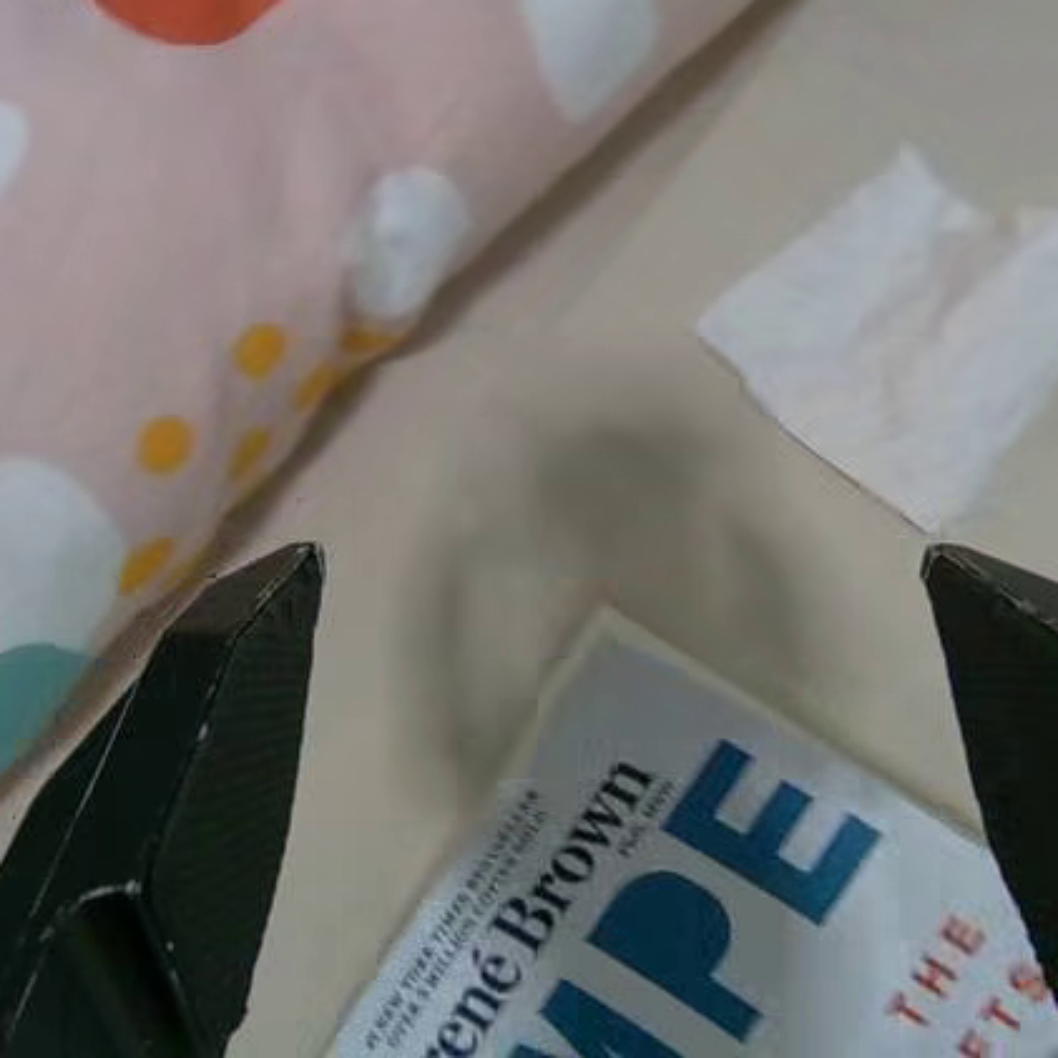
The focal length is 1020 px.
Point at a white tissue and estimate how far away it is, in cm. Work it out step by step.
Location: (908, 332)
Edge pixels: (820, 223), (1036, 412)
Span in pixels = √((1036 - 820)² + (412 - 223)²) = 287 px
Actual span ≈ 8.4 cm
Depth = focal length × actual span / span in pixels = 1020 × 8.4 / 287 = 29.9 cm
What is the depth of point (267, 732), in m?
0.089
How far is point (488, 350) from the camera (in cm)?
29.8
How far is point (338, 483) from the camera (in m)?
0.285
